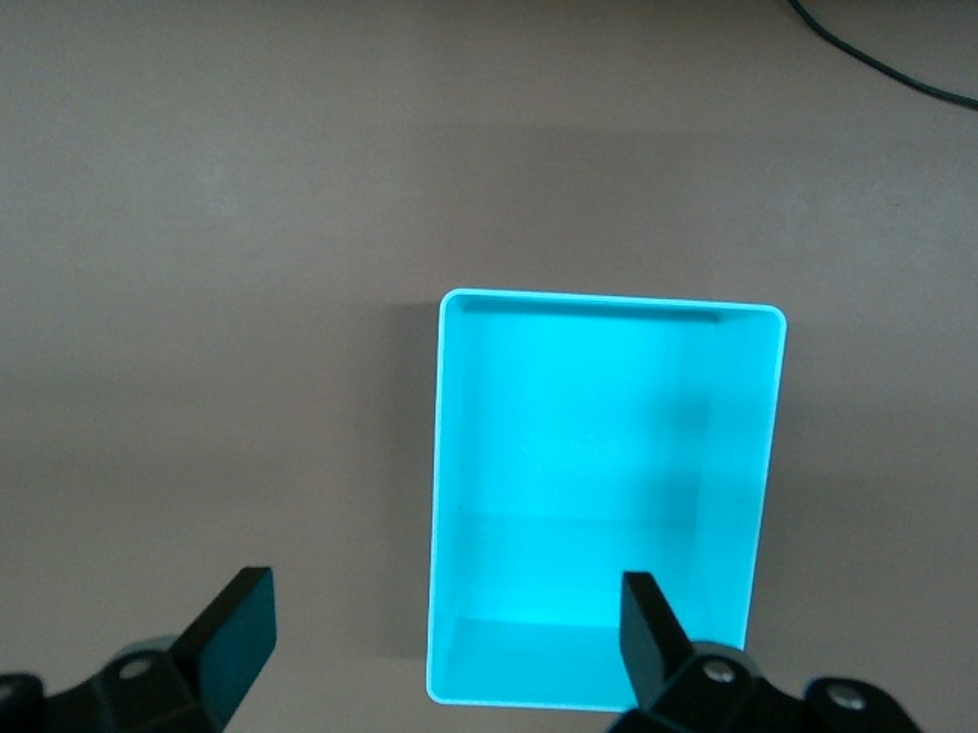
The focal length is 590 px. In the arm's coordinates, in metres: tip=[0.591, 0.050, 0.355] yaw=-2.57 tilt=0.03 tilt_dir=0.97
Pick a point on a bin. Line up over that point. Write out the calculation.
Bin: pixel (460, 506)
Where the gripper would land: (486, 386)
Error right in the picture: about -0.025 m
Error up in the picture: about -0.110 m
Picture right, in the arm's axes = (cos(yaw), sin(yaw)) = (cos(-2.57), sin(-2.57)) = (-0.841, -0.541)
Picture up, in the arm's axes = (-sin(yaw), cos(yaw)) = (0.541, -0.841)
Move = error right * picture right + error up * picture up = -0.025 * (-0.841, -0.541) + (-0.110) * (0.541, -0.841) = (-0.038, 0.106) m
New position = tip + move = (0.591, 0.050) + (-0.038, 0.106) = (0.553, 0.156) m
Length of the move = sqrt((-0.038)^2 + 0.106^2) = 0.113 m
Lined up already (within 0.02 m)? 0.113 >= 0.02, so no
